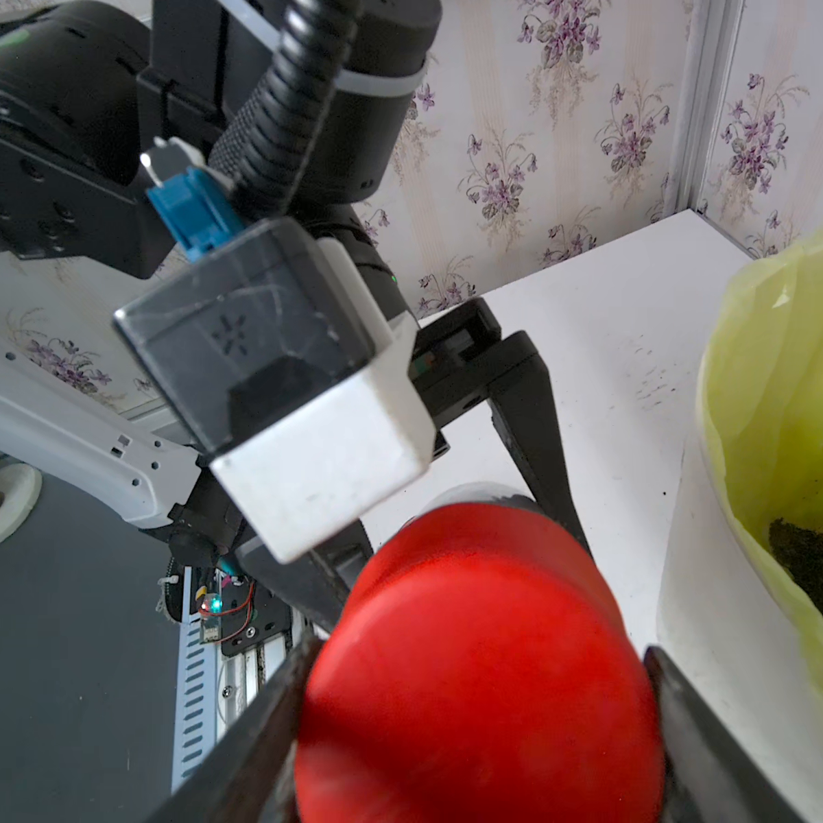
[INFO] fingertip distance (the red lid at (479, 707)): 18 mm.
